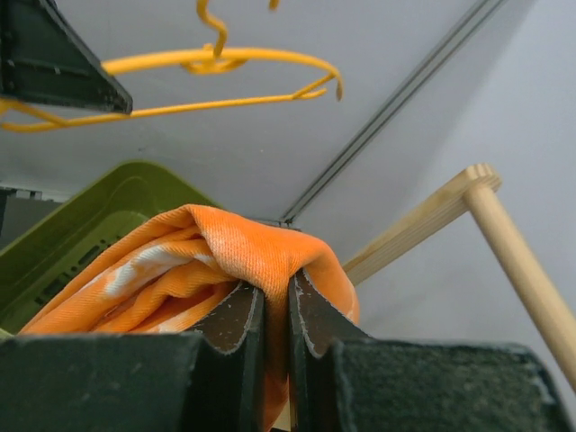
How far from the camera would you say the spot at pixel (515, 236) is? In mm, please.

317 millimetres or so.

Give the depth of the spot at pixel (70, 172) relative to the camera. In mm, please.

I'd estimate 741 millimetres.

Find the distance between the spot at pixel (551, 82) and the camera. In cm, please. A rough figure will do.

That's 57 centimetres.

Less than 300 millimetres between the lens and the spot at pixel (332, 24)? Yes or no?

No.

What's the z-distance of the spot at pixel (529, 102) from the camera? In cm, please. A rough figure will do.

Estimated at 60 centimetres.

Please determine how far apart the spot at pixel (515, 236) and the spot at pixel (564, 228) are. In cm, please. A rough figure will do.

Best guess: 32 centimetres.

